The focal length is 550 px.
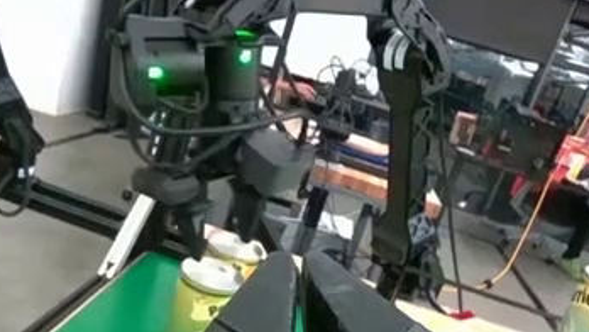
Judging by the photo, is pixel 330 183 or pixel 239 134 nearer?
pixel 239 134

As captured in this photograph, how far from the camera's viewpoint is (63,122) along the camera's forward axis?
418.6cm

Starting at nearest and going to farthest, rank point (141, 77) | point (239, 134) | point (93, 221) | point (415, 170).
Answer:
point (141, 77) < point (239, 134) < point (415, 170) < point (93, 221)

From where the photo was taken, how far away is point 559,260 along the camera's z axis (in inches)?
175.73

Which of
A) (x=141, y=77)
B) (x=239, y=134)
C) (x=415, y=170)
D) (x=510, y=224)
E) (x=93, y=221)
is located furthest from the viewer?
(x=510, y=224)

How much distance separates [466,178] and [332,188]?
8.108 ft

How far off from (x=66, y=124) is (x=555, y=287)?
3.814 meters

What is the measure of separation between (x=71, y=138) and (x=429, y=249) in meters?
3.696

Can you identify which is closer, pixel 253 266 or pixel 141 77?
pixel 141 77

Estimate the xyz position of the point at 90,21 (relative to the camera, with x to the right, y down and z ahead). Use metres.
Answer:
(-1.587, -1.124, 4.204)

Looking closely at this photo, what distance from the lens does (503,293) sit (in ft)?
11.839

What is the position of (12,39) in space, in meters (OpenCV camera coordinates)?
(-2.078, -0.931, 3.935)

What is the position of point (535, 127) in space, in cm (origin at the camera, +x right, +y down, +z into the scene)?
(156.8, -24.5, 370.9)

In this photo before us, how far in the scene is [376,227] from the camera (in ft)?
2.499

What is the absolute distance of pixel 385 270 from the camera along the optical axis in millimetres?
775

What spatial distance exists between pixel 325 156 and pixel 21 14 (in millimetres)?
3140

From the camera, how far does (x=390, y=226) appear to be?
731 mm

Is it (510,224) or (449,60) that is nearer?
(449,60)

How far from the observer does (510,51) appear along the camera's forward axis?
4163 mm

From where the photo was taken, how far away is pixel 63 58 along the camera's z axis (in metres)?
4.036

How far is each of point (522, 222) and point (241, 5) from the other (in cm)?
405.2

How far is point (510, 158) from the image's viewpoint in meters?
3.767

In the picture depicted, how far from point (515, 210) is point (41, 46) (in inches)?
144.49
